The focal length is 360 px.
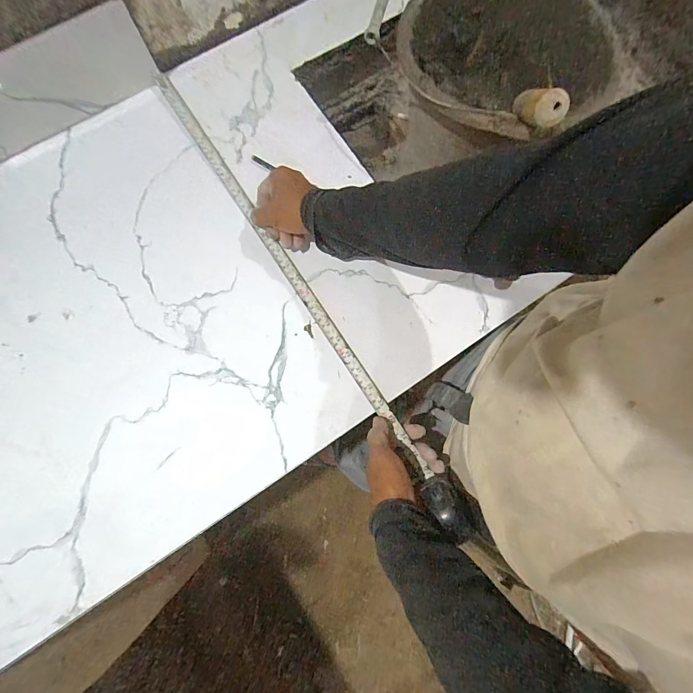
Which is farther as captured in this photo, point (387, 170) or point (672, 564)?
point (387, 170)

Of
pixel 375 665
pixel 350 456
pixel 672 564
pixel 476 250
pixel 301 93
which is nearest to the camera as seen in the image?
pixel 672 564

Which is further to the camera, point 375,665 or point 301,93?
point 375,665

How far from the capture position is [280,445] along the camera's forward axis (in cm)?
44.9

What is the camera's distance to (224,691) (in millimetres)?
996

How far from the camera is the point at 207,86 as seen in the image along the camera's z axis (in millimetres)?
548

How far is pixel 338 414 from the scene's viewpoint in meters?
0.454

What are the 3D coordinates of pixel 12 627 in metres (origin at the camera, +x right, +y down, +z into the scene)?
(-0.375, 0.317, 0.401)

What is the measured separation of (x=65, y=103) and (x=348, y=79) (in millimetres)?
437

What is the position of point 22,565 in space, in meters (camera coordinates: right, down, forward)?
(-0.378, 0.255, 0.416)

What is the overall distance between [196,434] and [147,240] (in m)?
0.277

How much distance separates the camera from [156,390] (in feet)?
1.501

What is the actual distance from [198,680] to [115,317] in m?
1.089

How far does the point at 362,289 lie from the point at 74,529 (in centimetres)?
45.8

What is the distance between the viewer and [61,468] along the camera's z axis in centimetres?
43.6

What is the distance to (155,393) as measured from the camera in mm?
457

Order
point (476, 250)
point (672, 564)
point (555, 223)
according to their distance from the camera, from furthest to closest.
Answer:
1. point (476, 250)
2. point (555, 223)
3. point (672, 564)

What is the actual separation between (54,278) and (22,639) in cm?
42.8

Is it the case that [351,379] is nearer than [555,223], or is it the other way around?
[555,223]

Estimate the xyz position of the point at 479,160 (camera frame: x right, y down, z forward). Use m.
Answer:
(0.112, -0.156, 0.299)

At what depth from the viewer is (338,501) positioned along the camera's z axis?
3.959 feet

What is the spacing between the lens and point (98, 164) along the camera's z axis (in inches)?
20.19

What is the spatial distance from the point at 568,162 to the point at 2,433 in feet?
2.188
